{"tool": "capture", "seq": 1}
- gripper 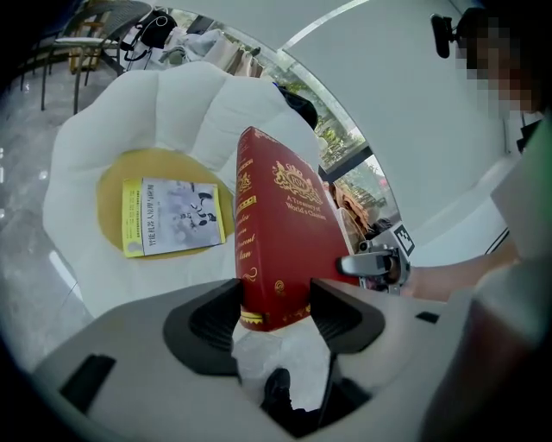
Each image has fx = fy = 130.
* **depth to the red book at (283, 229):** 10.5 cm
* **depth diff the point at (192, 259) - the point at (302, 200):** 15.4 cm
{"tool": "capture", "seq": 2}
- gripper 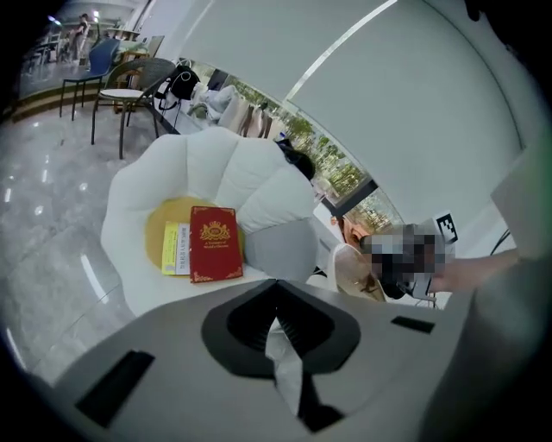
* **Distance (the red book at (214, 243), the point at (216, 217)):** 10.0 cm
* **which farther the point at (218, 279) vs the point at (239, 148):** the point at (239, 148)
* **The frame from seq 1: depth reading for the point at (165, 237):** 25.3 cm
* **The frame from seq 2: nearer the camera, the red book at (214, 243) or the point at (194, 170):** the red book at (214, 243)
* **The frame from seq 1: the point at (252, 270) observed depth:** 8.5 cm
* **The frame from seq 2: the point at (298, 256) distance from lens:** 46.2 cm
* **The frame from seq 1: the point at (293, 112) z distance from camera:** 37.2 cm
